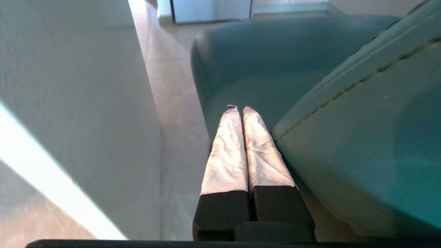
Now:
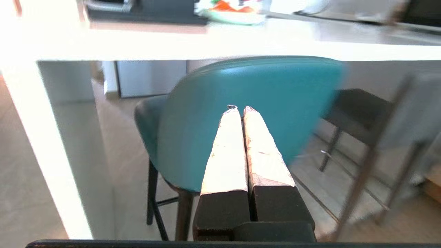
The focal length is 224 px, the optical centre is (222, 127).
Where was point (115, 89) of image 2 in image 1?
[168, 13]
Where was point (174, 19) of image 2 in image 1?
out of view
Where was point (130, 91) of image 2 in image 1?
[185, 16]
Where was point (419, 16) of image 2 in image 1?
out of view
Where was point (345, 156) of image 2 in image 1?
out of view
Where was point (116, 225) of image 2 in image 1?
[162, 170]
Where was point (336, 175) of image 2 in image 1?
out of view
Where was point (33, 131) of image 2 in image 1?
out of view
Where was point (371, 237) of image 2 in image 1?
out of view
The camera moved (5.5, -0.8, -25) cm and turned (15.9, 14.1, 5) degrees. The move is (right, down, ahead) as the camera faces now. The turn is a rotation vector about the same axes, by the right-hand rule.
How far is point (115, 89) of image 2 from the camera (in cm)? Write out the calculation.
In image 1: (168, 13)
Lens distortion: small
With the camera's turn undone = (168, 13) rotated by (-15.9, -14.1, -5) degrees = (106, 84)
Shift in x = 106 - 115 = -9 px, too small to triangulate
Estimated depth ~ 206.6 cm
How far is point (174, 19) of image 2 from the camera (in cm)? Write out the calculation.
In image 1: out of view, so can't triangulate
Estimated depth ~ 44.7 cm
